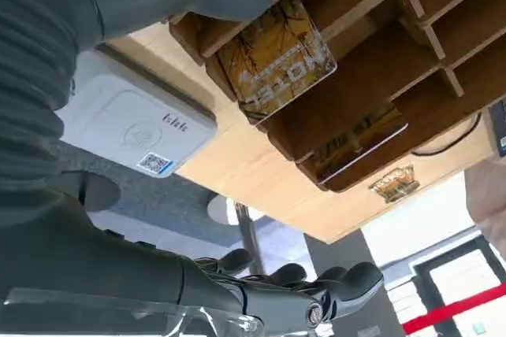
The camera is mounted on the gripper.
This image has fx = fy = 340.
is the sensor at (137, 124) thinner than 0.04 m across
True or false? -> false
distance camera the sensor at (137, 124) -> The camera is 0.275 m from the sensor at (137, 124).
